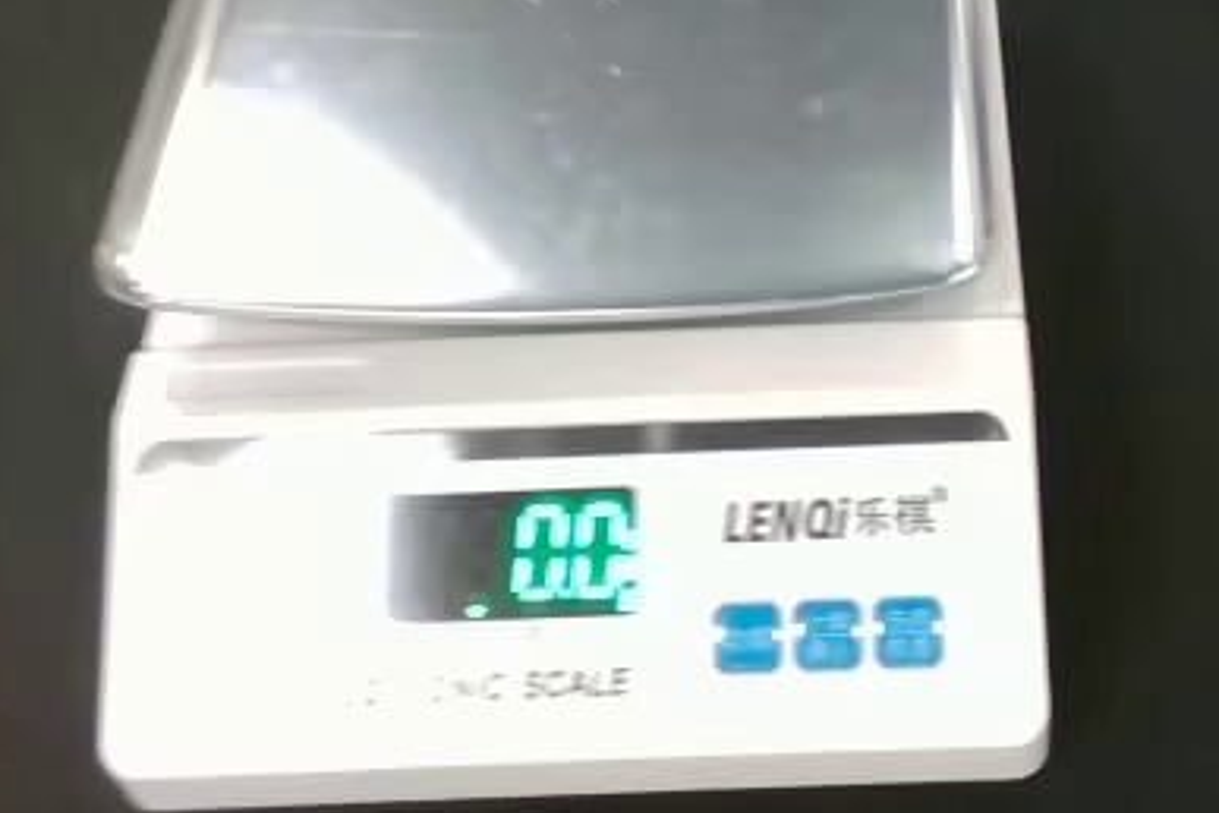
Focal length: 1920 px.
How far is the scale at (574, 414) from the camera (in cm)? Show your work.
Real size ≈ 17.9 cm
Opposite edges: (145, 307), (1017, 275)
Size in pixels = √((1017 - 145)² + (307 - 275)²) = 873 px
Distance = focal length · real size / size in pixels = 1920 · 17.9 / 873 = 39.4 cm
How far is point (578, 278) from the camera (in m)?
0.40
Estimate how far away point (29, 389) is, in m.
0.46
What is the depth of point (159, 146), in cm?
41.4
